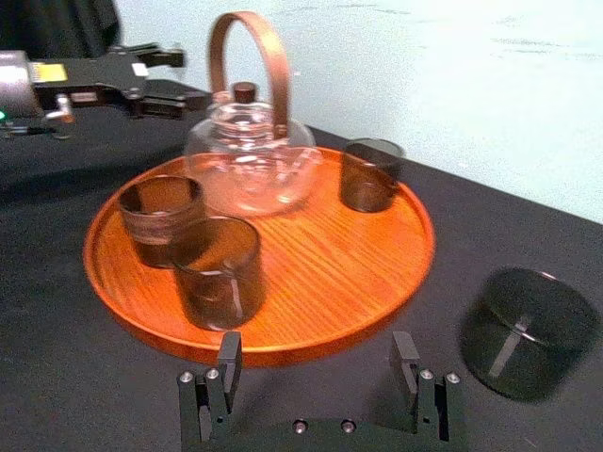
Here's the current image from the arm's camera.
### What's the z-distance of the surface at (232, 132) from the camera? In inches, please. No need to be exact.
roughly 14 inches

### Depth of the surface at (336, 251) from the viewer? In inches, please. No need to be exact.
roughly 14 inches

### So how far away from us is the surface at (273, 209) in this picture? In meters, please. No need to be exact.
roughly 0.38 meters

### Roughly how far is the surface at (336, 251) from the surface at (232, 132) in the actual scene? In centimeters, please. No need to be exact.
roughly 15 centimeters

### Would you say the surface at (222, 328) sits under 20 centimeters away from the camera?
no

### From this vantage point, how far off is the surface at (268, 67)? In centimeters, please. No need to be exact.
roughly 32 centimeters

